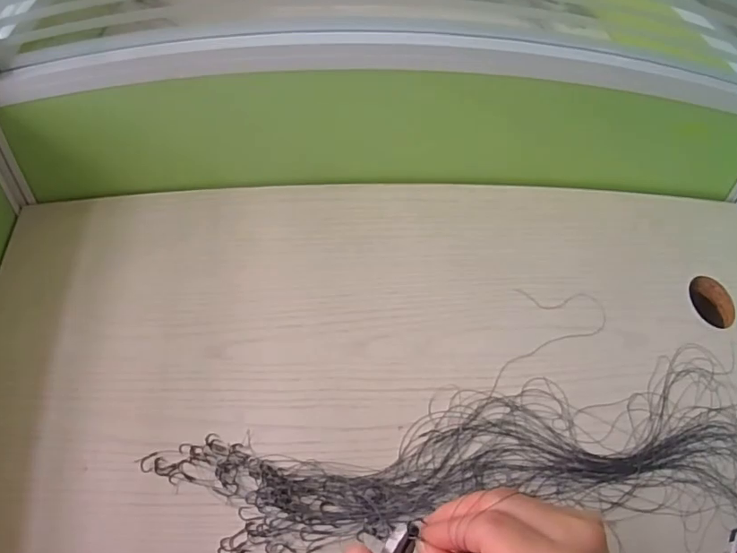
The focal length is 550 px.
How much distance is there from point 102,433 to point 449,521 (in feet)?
0.846

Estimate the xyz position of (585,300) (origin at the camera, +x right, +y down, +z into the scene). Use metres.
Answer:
(0.186, 0.017, 0.445)

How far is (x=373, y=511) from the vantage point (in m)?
0.327

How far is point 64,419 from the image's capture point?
346 mm

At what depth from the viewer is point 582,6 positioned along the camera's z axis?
82.4 centimetres

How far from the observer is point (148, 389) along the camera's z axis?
36.7 centimetres

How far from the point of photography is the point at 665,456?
0.364 metres

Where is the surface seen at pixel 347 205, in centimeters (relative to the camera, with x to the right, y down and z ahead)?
(-1.8, -6.3, 48.4)

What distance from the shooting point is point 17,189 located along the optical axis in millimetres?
445

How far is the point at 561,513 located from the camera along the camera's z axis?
19.6 cm

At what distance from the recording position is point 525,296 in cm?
44.1

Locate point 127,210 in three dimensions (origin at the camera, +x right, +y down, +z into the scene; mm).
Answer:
(-216, -63, 464)

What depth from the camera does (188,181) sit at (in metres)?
0.476
